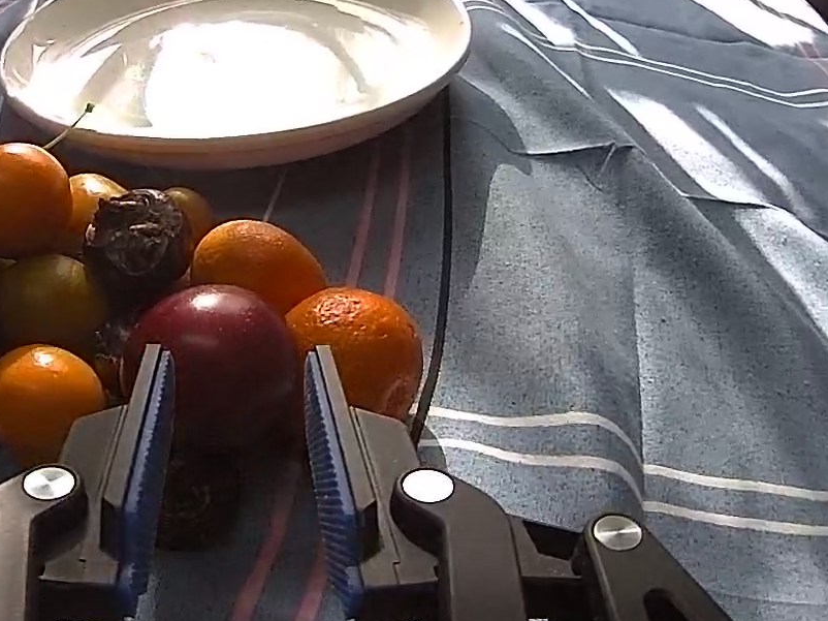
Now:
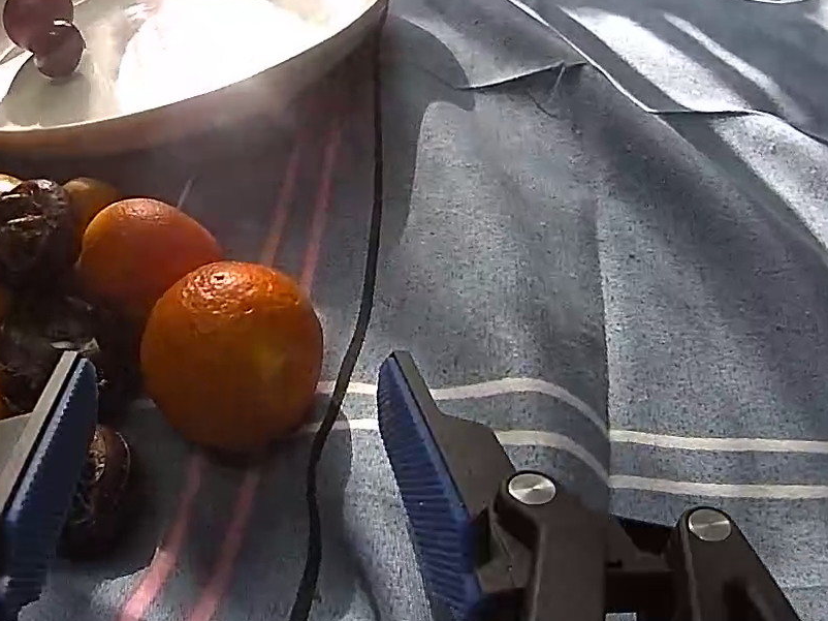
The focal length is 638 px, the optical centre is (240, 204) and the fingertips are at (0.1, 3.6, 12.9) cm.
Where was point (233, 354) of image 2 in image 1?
[361, 374]
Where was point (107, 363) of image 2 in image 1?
[212, 366]
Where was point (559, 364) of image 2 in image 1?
[611, 403]
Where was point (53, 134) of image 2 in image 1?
[143, 142]
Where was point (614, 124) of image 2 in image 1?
[656, 205]
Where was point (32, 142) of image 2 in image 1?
[121, 146]
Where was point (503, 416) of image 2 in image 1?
[566, 444]
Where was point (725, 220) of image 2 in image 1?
[744, 298]
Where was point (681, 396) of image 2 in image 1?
[700, 441]
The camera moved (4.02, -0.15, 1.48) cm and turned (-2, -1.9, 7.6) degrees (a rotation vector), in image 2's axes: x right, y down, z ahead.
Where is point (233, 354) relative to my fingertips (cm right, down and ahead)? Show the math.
Same point in image 1: (361, 374)
Lens distortion: small
With the camera's turn undone = (361, 374) rotated by (2, 1.9, -7.6) degrees = (402, 333)
Parallax in x = 402 − 233 = 169 px
Pixels from centre = 402 − 240 = 162 px
Depth = (focal length × move right − pixels from centre × move ahead) / parallax = (638 × 4.02 − 162 × 1.48) / 169 = (2564.76 − 239.76) / 169 = 2325 / 169 = 13.8 cm
Right of the camera = (x − centre x) × depth / focal length = (233 − 240) × 13.8 / 638 = -0.2 cm
Down from the camera = (y − centre y) × depth / focal length = (354 − 204) × 13.8 / 638 = 3.2 cm
From the fingertips = (right, down, depth) − fingertips = (-0.2, 3.2, 13.8) − (0.1, 3.6, 12.9) = (-0.3, -0.4, 0.9) cm
Is that point where the fingertips would close? maybe
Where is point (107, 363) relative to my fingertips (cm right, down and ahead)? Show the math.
Same point in image 1: (212, 366)
Lens distortion: small
With the camera's turn undone = (212, 366) rotated by (2, 1.9, -7.6) degrees = (253, 343)
Parallax in x = 253 − 107 = 146 px
Pixels from centre = 253 − 240 = 13 px
Depth = (focal length × move right − pixels from centre × move ahead) / parallax = (638 × 4.02 − 13 × 1.48) / 146 = (2564.76 − 19.24) / 146 = 2545.52 / 146 = 17.4 cm
Right of the camera ≈ -3.8 cm
Down from the camera ≈ 4.5 cm
From the fingertips = (right, down, depth) − fingertips = (-3.8, 4.5, 17.4) − (0.1, 3.6, 12.9) = (-3.9, 0.9, 4.5) cm
Is that point where the fingertips would close? no
